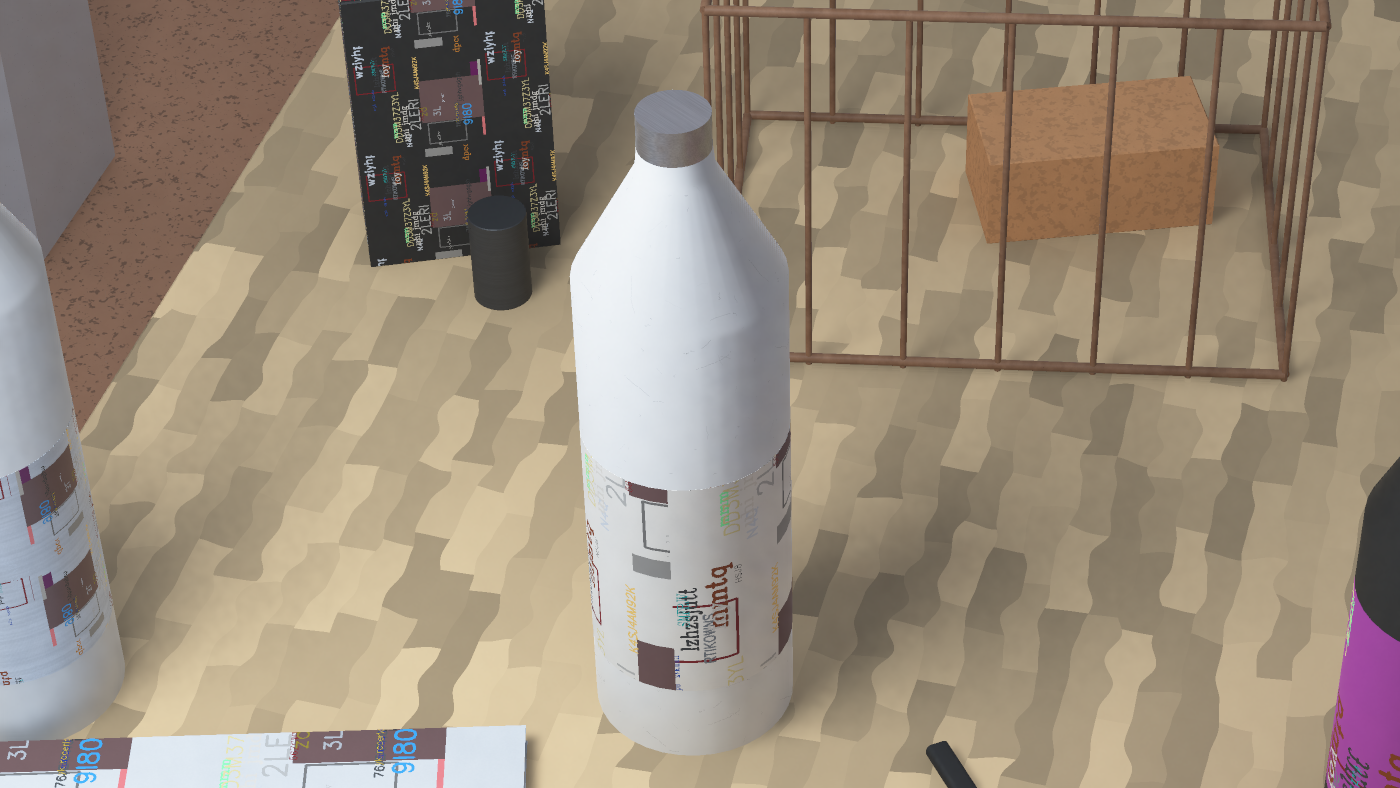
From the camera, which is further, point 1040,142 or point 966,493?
point 1040,142

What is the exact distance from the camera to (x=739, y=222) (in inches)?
48.52

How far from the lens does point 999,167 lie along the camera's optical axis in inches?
63.93

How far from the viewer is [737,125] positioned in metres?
1.686

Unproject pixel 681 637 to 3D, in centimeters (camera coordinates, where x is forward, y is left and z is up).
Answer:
(133.0, 0.8, -10.3)

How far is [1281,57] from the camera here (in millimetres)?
1628

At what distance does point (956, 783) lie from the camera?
1350mm

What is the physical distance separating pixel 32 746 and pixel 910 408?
1.505ft

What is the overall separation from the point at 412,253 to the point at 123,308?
1114 mm

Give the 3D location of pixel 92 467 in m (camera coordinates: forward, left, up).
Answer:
(1.536, 0.297, -0.036)

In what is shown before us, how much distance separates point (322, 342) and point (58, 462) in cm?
30.5

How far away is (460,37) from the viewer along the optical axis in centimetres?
157.2

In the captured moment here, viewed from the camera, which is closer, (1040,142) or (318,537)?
(318,537)

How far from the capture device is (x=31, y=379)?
4.203 ft

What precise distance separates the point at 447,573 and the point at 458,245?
0.802 ft

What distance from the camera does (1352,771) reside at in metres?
1.267

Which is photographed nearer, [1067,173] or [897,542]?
[897,542]
